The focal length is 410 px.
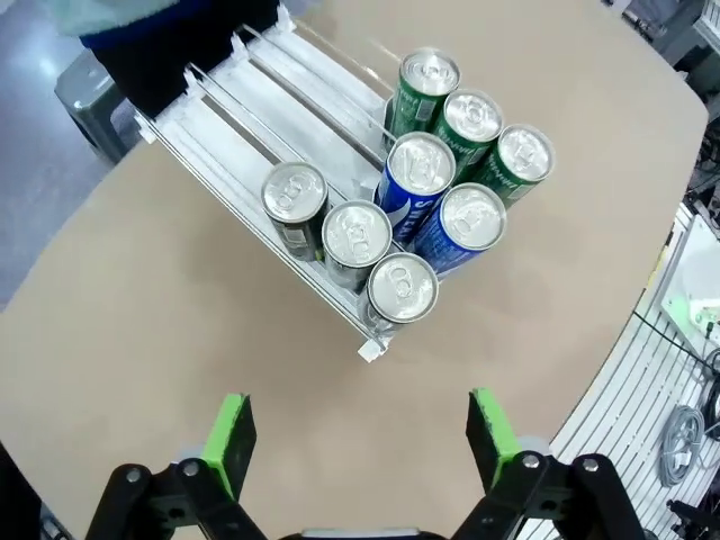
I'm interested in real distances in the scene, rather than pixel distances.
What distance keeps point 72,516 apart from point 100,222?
0.366 m

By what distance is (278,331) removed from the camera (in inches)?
15.87

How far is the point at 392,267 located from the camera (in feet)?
0.965

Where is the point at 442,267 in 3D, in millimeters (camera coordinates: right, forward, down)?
(71, 351, -6)

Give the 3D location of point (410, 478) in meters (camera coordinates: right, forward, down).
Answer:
(0.051, 0.387, 0.214)

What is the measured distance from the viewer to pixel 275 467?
1.240ft

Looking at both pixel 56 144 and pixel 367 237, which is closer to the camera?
pixel 367 237

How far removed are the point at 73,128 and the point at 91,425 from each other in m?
1.527

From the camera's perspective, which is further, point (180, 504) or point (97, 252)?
point (97, 252)

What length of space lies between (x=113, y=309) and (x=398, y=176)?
337 millimetres

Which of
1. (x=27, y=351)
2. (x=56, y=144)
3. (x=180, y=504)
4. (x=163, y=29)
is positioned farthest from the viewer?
(x=56, y=144)

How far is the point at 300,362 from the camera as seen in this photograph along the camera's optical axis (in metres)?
0.400

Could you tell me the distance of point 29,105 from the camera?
1320 millimetres

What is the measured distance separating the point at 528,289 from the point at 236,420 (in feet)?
1.259

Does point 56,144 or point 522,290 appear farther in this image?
point 56,144

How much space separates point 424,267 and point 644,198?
0.407 metres

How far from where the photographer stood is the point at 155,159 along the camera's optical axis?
424mm

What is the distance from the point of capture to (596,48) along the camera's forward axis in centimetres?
51.6

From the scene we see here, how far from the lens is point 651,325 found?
0.583m

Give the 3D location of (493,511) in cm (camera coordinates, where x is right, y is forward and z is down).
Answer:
(3.0, 7.9, 5.4)

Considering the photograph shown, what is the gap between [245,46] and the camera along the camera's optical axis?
1.464 ft

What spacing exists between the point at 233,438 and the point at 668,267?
0.795 metres

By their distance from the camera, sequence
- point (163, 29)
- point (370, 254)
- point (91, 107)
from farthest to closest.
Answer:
point (91, 107) → point (163, 29) → point (370, 254)
